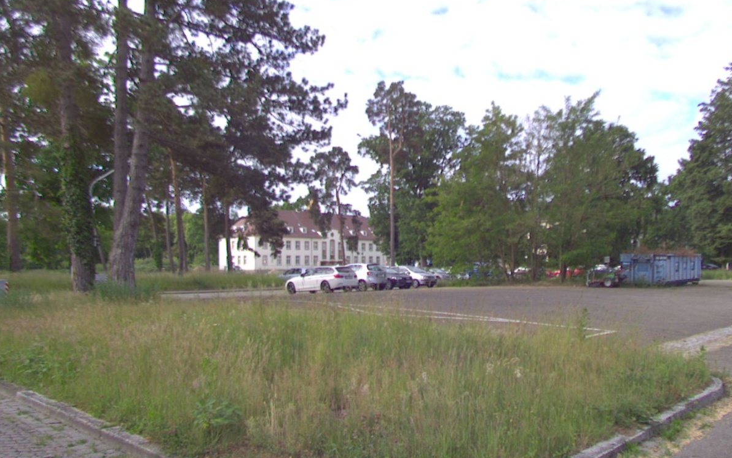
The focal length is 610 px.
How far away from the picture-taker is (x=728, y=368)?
24.6 ft

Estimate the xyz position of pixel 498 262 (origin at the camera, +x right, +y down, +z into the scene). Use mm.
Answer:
(8062, 1970, 36594)

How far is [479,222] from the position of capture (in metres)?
37.5

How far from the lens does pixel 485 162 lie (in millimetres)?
35202

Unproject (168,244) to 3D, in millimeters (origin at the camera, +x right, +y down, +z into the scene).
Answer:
(-24405, 1974, 77802)

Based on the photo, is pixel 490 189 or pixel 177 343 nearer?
pixel 177 343

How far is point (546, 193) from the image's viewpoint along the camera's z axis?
102 ft

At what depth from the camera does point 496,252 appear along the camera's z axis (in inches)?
1335

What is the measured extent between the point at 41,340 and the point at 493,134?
3059 centimetres

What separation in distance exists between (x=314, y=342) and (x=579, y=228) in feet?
93.2

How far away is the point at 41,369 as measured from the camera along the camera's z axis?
319 inches

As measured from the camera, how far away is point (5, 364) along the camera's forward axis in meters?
9.18

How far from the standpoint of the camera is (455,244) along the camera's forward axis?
34051mm

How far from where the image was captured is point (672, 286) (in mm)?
29640

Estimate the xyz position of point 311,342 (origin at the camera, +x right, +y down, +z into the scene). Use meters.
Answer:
(-0.72, 1.49, 8.26)

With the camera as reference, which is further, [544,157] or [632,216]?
[544,157]

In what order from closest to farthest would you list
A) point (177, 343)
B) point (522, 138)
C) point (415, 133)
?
point (177, 343)
point (522, 138)
point (415, 133)

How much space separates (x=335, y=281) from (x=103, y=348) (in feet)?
78.0

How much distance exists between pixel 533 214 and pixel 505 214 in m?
6.13

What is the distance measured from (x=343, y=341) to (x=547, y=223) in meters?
29.0

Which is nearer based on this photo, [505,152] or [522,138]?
[522,138]

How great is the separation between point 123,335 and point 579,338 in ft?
18.5

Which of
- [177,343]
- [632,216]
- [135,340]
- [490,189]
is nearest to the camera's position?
[177,343]
